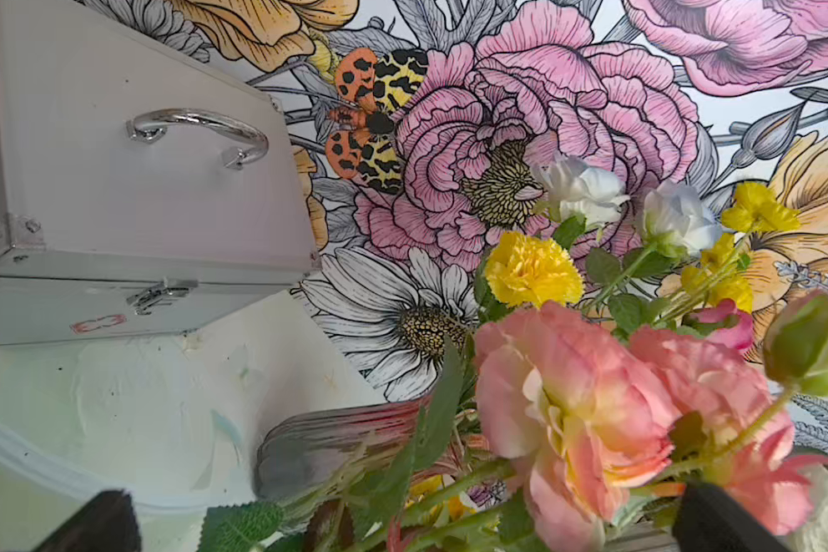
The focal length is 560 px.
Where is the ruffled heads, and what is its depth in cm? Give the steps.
Position in the image: (529, 269)
Endpoints: (484, 270), (575, 267)
Apparent span = √((575 - 484)² + (270 - 267)²) = 91 px
True span ≈ 6.4 cm
Depth = focal length · true span / apparent span = 560 · 6.4 / 91 = 39.4 cm
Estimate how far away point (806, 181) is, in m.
0.574
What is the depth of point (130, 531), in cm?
9.6
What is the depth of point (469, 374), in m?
0.219
